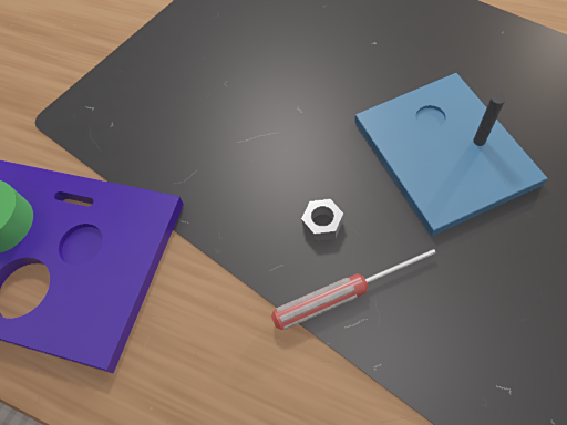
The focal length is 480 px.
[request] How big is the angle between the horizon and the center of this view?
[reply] 62°
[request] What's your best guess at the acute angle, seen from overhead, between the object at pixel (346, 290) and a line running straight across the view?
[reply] 23°
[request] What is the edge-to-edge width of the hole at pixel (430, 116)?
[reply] 23 millimeters
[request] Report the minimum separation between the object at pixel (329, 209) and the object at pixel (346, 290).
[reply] 33 millimeters
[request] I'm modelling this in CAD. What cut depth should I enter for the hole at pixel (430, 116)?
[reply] 3 millimeters
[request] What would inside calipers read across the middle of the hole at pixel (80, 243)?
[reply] 33 millimeters
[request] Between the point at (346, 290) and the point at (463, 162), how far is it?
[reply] 135 millimeters
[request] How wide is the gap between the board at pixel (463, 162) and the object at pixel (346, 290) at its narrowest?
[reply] 13 millimeters
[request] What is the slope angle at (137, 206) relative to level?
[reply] 0°
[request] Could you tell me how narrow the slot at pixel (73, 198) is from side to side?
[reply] 8 millimeters
